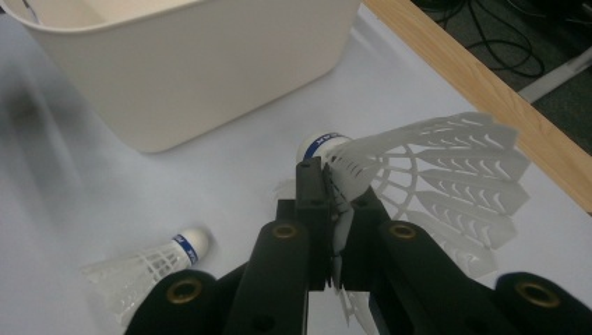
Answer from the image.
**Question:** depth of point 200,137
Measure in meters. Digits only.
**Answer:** 0.294

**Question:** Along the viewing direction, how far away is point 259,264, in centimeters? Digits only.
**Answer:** 6.2

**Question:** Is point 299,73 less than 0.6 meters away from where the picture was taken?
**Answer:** Yes.

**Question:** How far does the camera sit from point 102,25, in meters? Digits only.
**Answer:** 0.148

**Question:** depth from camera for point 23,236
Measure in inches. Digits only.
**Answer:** 9.5

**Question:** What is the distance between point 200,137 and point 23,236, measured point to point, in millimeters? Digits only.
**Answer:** 160

